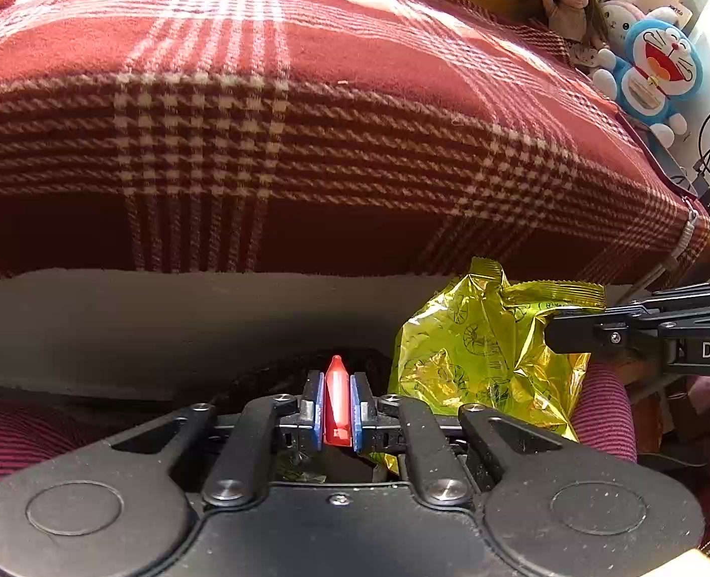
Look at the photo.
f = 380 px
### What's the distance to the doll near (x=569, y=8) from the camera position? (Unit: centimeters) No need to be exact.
51 centimeters

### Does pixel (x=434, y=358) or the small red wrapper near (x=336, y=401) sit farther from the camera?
Pixel (x=434, y=358)

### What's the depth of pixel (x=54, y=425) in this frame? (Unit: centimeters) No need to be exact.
20 centimeters

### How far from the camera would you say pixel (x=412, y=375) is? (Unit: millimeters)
207 millimeters

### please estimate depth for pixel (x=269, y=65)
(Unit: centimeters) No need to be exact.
16 centimeters

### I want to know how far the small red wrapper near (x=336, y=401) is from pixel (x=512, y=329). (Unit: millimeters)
122 millimeters

